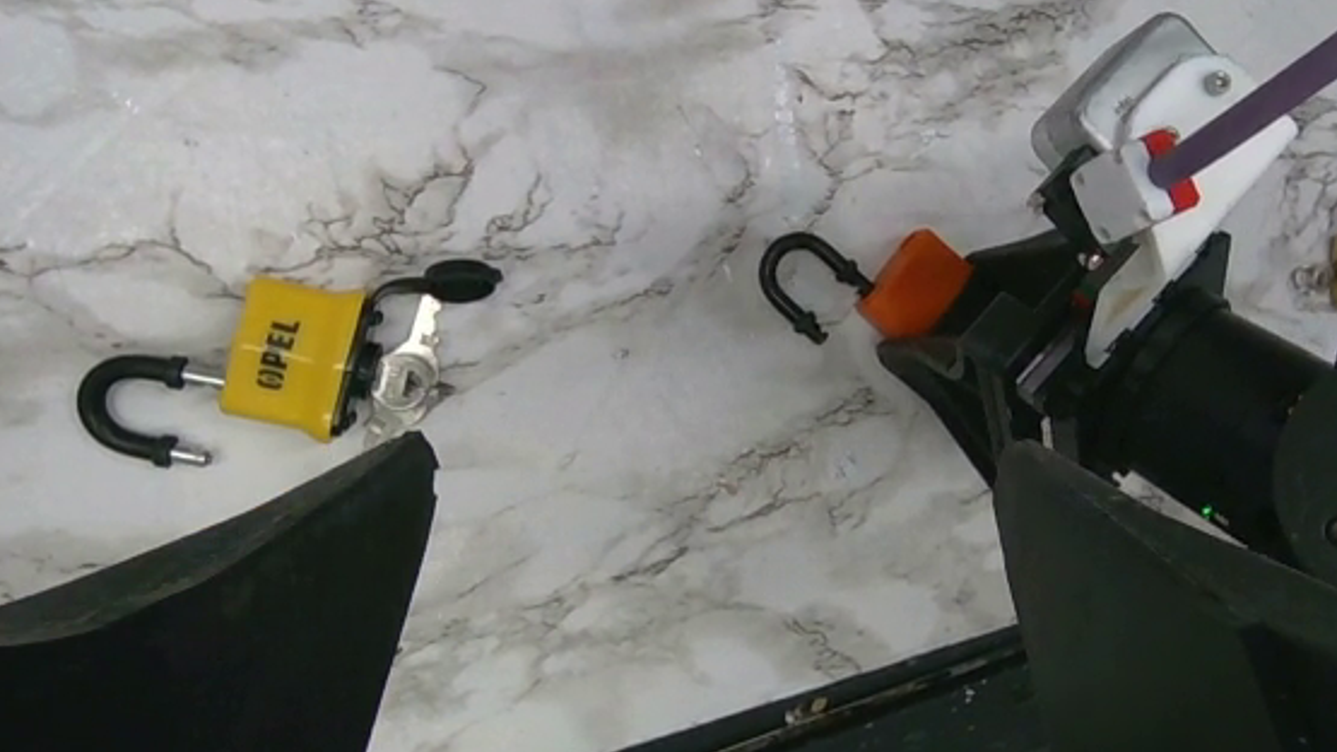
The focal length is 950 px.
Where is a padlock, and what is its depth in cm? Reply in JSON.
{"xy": [304, 357], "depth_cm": 28.7}
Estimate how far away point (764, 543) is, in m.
0.373
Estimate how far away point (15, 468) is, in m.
0.287
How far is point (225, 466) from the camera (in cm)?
30.6
